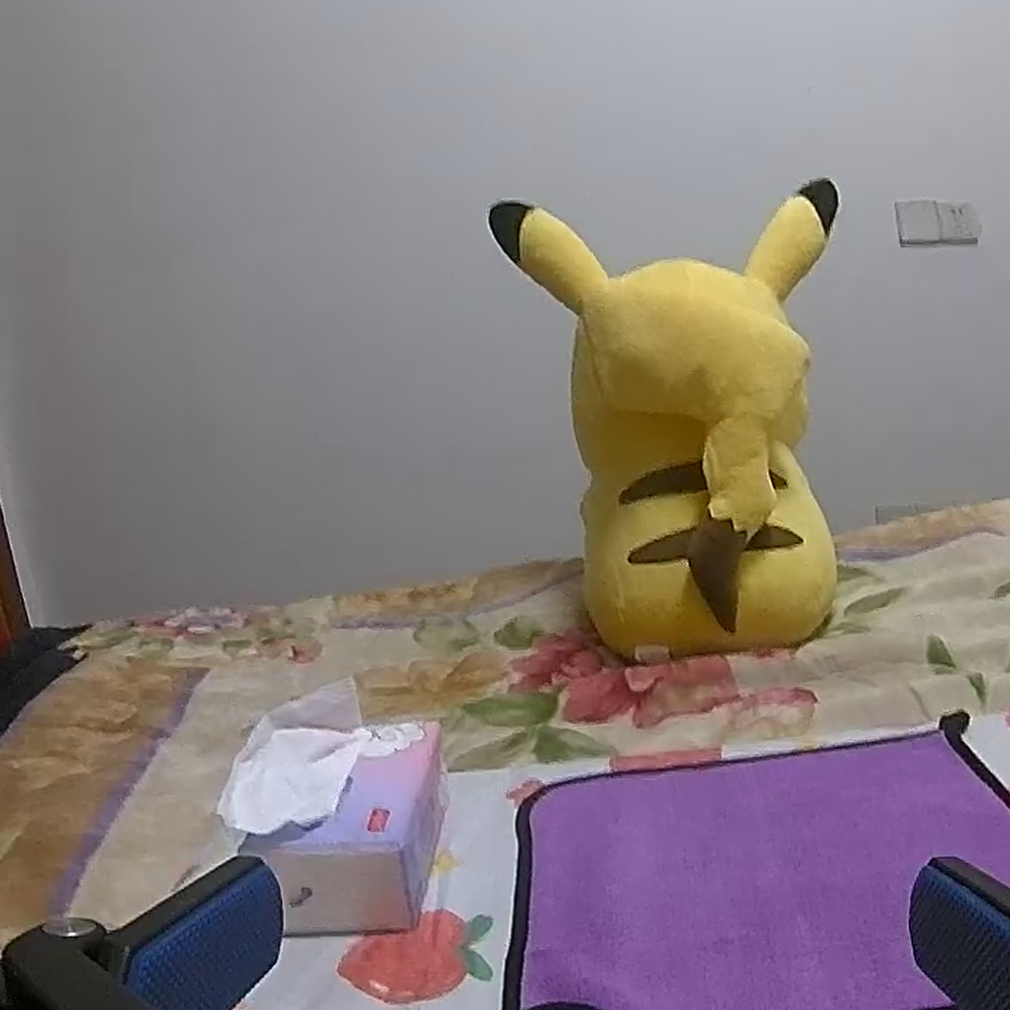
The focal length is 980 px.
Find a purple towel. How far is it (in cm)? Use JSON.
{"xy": [713, 901], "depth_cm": 48.7}
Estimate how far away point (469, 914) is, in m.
0.503
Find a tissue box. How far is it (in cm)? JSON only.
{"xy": [348, 871], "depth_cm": 47.9}
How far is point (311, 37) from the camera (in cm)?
153.3
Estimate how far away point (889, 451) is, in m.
1.876
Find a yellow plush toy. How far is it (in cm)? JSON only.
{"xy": [707, 528], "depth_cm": 80.9}
